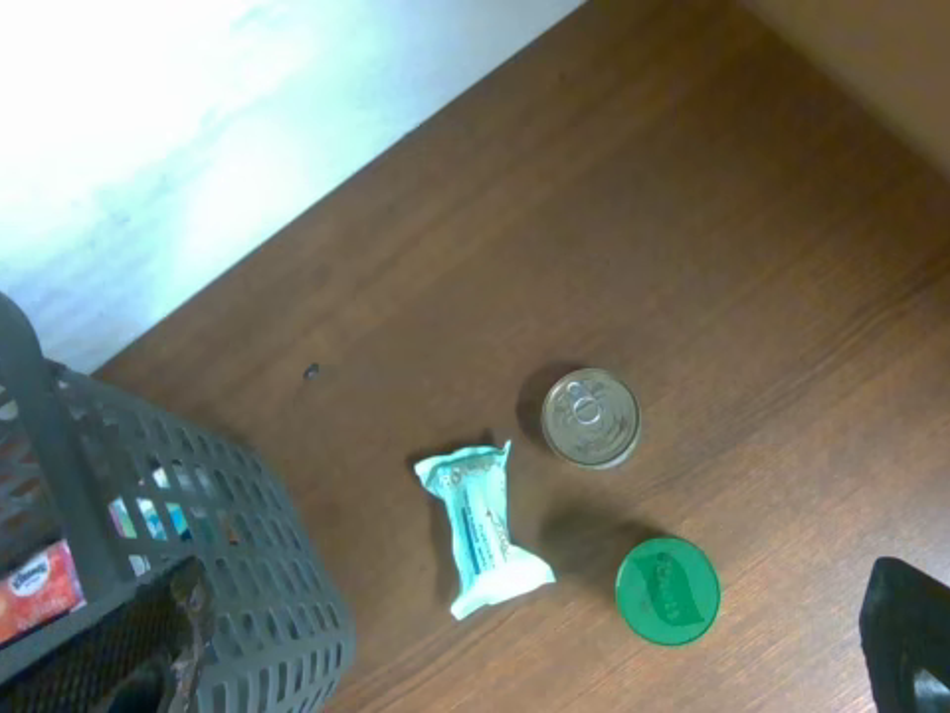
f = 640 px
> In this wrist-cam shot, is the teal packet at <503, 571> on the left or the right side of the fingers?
left
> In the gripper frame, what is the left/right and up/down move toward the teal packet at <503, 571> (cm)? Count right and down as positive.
[-2.8, 25.8]
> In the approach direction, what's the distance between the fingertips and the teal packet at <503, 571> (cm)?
27.9
